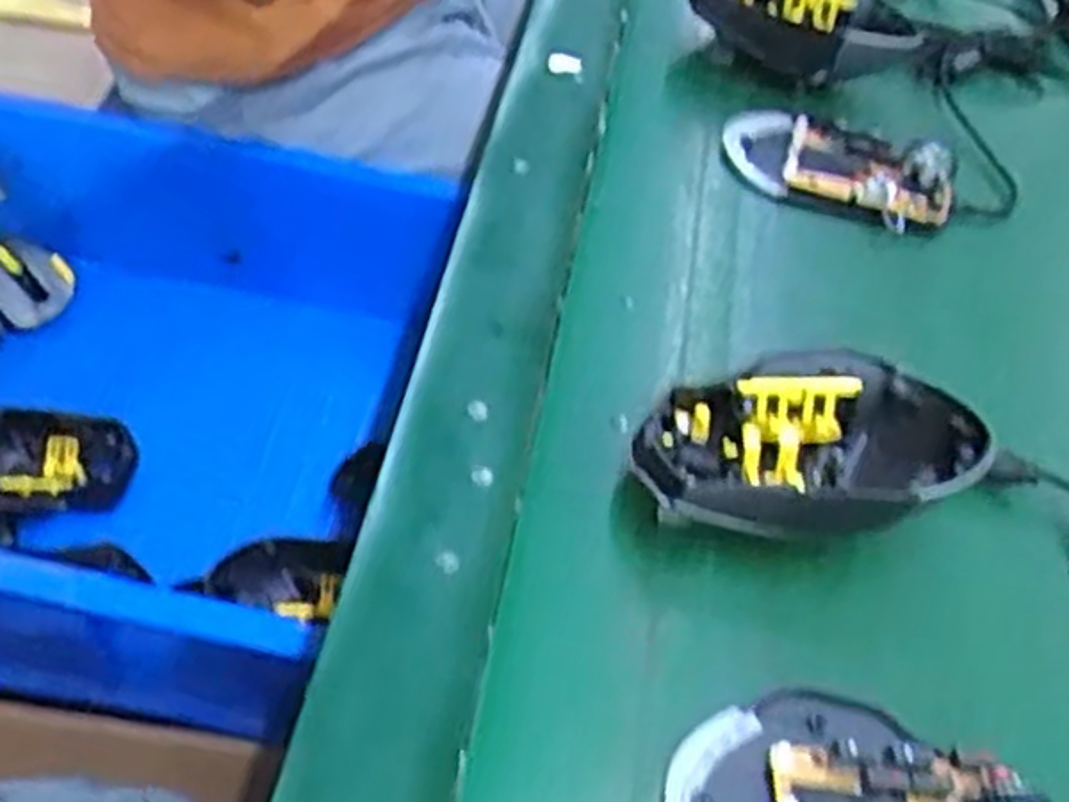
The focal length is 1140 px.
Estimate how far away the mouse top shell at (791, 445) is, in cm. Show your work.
Edge pixels: (630, 470), (988, 426)
Real span ≈ 13.0 cm
Span in the image = sqrt((988 - 630)^2 + (470 - 426)^2) = 361 px
Distance = focal length * real span / span in the image = 1140 * 13.0 / 361 = 41.1 cm
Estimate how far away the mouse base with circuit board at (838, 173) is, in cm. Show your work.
Edge pixels: (720, 148), (955, 198)
Real span ≈ 11.5 cm
Span in the image = sqrt((955 - 720)^2 + (198 - 148)^2) = 240 px
Distance = focal length * real span / span in the image = 1140 * 11.5 / 240 = 54.6 cm
